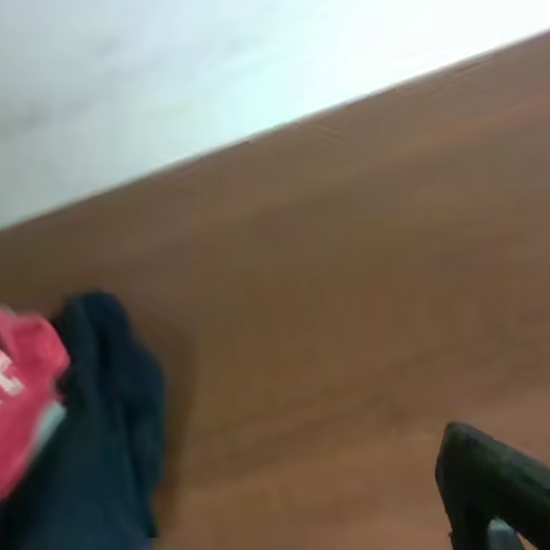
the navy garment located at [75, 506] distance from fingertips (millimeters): 263
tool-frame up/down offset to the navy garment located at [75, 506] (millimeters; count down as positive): 201
